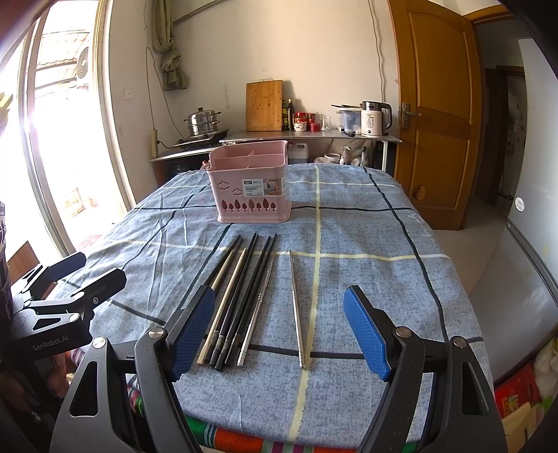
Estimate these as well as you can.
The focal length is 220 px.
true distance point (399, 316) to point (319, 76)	177.9 centimetres.
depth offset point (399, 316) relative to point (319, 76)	-113.9 centimetres.
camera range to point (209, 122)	142.8 centimetres.
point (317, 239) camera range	35.2 centimetres.
